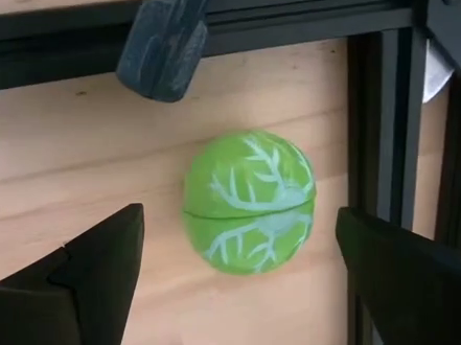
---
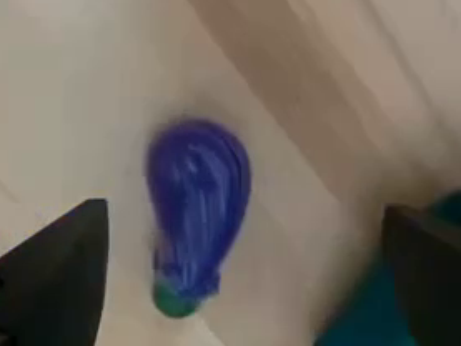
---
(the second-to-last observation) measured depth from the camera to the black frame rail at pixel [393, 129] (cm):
15
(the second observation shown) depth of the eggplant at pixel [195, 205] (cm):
18
